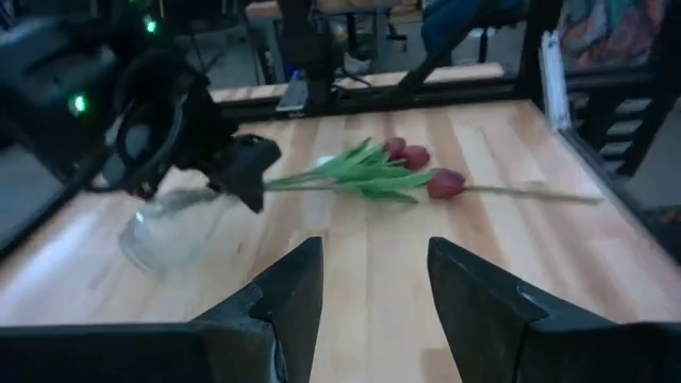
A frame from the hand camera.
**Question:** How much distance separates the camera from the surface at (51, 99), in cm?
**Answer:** 19.7

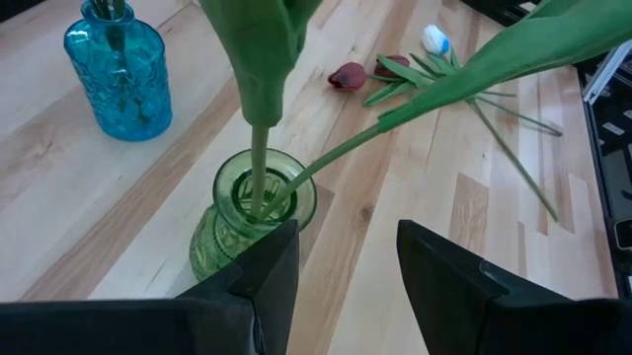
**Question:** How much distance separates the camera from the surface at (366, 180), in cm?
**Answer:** 34.6

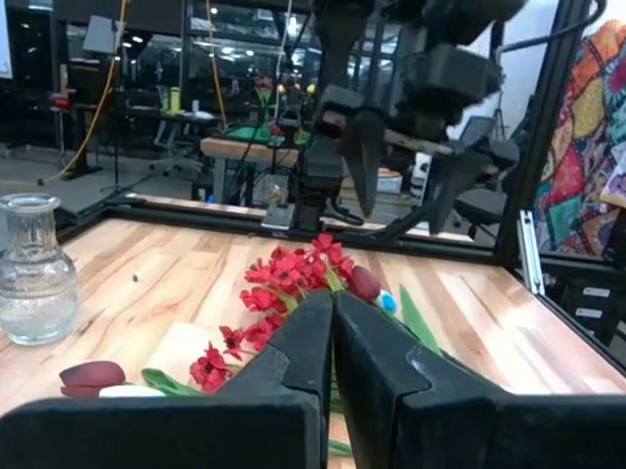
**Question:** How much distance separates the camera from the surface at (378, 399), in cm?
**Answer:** 6.7

